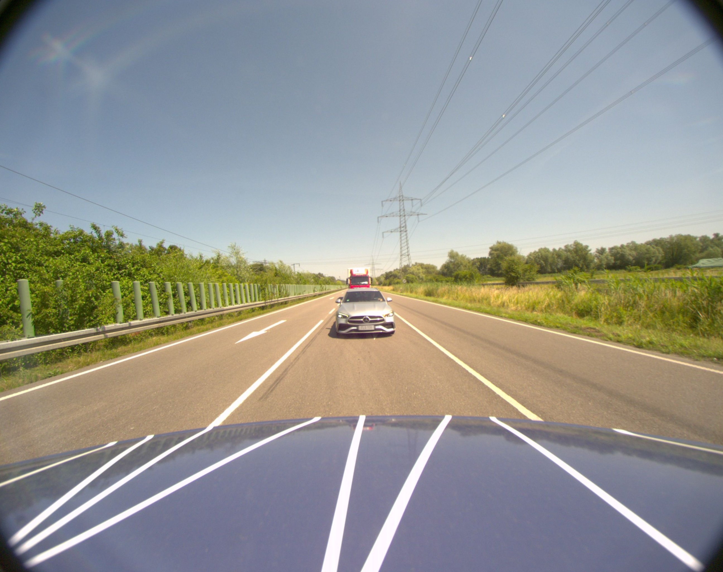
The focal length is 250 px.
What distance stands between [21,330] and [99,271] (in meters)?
4.45

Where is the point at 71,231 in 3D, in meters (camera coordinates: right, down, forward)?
(-10.77, -2.13, 9.39)

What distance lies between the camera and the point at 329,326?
10.5 metres

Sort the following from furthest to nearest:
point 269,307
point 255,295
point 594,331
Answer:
1. point 269,307
2. point 255,295
3. point 594,331

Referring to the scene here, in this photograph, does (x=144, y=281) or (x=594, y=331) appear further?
(x=144, y=281)

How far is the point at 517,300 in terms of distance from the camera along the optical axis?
14211 mm

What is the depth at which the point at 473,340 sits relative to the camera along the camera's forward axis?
7.32 meters

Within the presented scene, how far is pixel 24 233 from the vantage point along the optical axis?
313 inches

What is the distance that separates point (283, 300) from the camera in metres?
22.2

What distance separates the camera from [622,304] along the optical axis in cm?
845

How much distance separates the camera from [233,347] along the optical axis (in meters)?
7.48

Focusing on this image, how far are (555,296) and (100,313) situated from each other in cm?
1663

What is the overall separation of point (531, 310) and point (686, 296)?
5356 millimetres

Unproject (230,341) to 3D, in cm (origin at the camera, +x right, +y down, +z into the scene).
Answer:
(-432, 172, 828)

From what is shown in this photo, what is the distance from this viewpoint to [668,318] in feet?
23.0

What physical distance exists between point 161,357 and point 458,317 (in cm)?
1123

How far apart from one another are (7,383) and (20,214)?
663cm

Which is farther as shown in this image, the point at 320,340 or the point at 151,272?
the point at 151,272

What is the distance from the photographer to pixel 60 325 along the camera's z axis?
19.0ft

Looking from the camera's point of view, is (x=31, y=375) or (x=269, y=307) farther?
(x=269, y=307)

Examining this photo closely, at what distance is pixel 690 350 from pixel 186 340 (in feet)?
43.2

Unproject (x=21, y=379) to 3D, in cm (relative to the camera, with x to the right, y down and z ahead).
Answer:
(-653, 173, 486)

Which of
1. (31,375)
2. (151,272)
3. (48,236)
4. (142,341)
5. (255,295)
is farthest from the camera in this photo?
(255,295)
